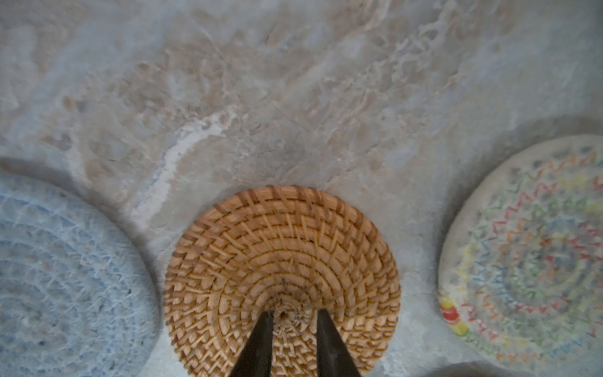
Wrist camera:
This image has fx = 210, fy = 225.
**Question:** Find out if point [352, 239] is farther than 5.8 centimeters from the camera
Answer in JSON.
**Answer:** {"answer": true}

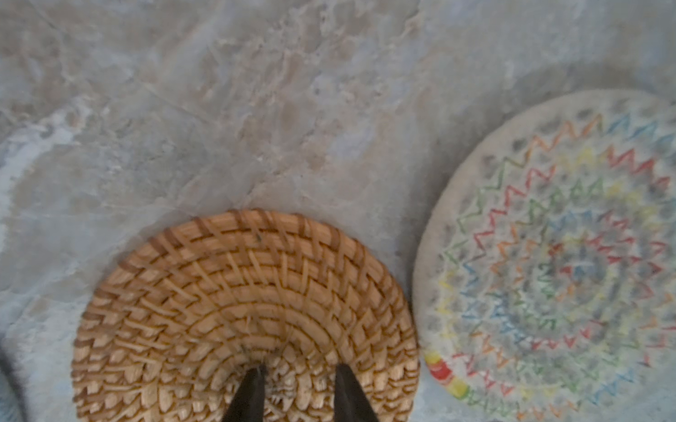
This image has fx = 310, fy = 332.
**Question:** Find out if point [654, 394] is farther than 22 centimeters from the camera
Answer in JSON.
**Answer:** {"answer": false}

